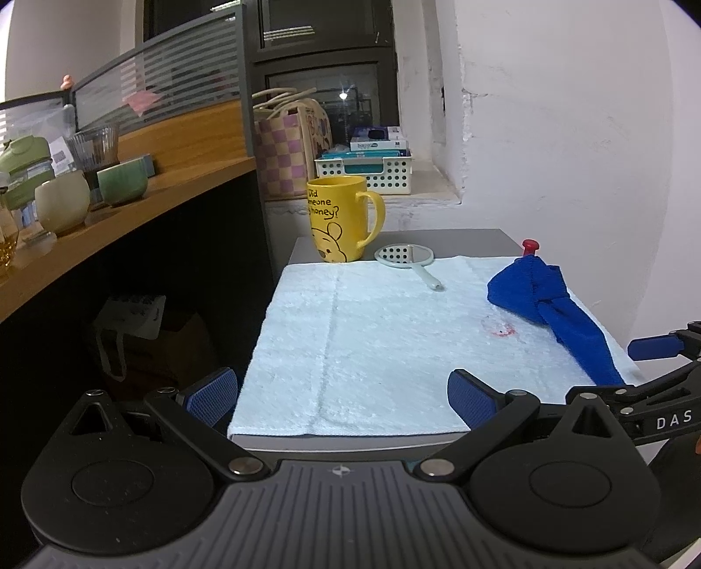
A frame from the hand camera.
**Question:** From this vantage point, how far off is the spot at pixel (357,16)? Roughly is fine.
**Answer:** 104 cm

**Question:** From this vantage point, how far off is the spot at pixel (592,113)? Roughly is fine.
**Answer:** 44 cm

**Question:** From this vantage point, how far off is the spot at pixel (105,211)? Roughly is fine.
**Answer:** 31 cm

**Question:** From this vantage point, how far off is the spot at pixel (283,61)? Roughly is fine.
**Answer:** 119 cm

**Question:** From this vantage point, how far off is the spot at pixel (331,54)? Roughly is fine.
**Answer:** 115 cm

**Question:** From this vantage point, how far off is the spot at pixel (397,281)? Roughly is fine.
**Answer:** 42 cm

